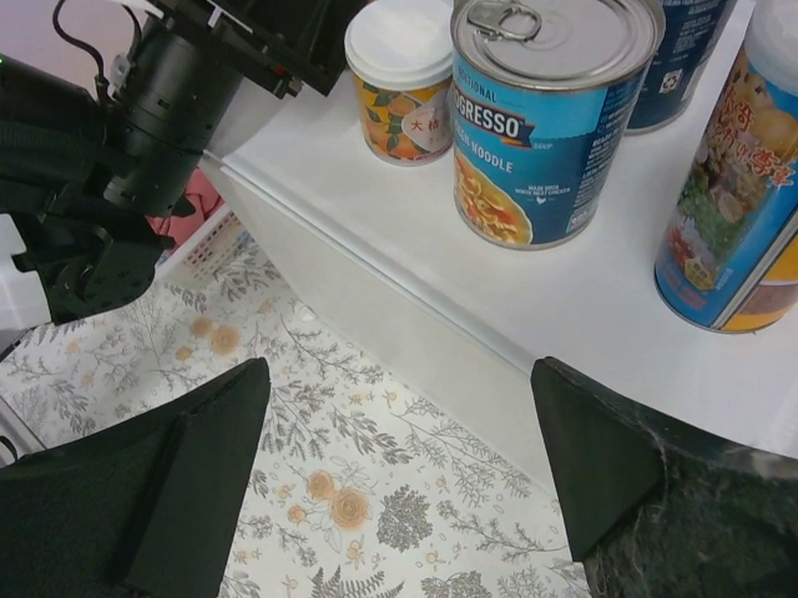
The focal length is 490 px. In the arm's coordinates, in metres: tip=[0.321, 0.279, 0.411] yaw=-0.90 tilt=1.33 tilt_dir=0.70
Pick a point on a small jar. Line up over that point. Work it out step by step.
Small jar: at (397, 42)
Going straight down, the gripper lands at: (460, 490)
Offset right in the picture ≈ -0.007 m
Offset up in the picture ≈ 0.193 m
Picture right, in the arm's axes = (cos(yaw), sin(yaw)) = (cos(-0.90), sin(-0.90)) = (0.622, -0.783)
Picture up, in the arm's axes = (-sin(yaw), cos(yaw)) = (0.783, 0.622)
Move = offset right · picture right + offset up · picture up = -0.007 · (0.622, -0.783) + 0.193 · (0.783, 0.622) = (0.147, 0.126) m
New position = tip + move = (0.321, 0.279) + (0.147, 0.126) = (0.468, 0.405) m
Distance to move = √(0.147² + 0.126²) = 0.194 m
Lined up to begin with (within 0.02 m)? 0.194 ≥ 0.02, so no
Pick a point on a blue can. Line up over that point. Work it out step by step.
Blue can: at (693, 21)
Going straight down, the gripper lands at: (460, 490)
Offset right in the picture ≈ 0.134 m
Offset up in the picture ≈ 0.167 m
Picture right, in the arm's axes = (cos(yaw), sin(yaw)) = (cos(-0.90), sin(-0.90)) = (0.622, -0.783)
Picture up, in the arm's axes = (-sin(yaw), cos(yaw)) = (0.783, 0.622)
Move = offset right · picture right + offset up · picture up = 0.134 · (0.622, -0.783) + 0.167 · (0.783, 0.622) = (0.214, -0.001) m
New position = tip + move = (0.321, 0.279) + (0.214, -0.001) = (0.535, 0.278) m
Distance to move = √(0.214² + (-0.001)²) = 0.214 m
Lined up to begin with (within 0.02 m)? 0.214 ≥ 0.02, so no
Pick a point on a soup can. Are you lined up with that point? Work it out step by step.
Soup can: at (550, 71)
Going straight down, the gripper lands at: (460, 490)
Offset right in the picture ≈ 0.060 m
Offset up in the picture ≈ 0.119 m
Picture right, in the arm's axes = (cos(yaw), sin(yaw)) = (cos(-0.90), sin(-0.90)) = (0.622, -0.783)
Picture up, in the arm's axes = (-sin(yaw), cos(yaw)) = (0.783, 0.622)
Move = offset right · picture right + offset up · picture up = 0.060 · (0.622, -0.783) + 0.119 · (0.783, 0.622) = (0.130, 0.027) m
New position = tip + move = (0.321, 0.279) + (0.130, 0.027) = (0.451, 0.306) m
Distance to move = √(0.130² + 0.027²) = 0.133 m
Lined up (within 0.02 m)? 0.133 ≥ 0.02, so no
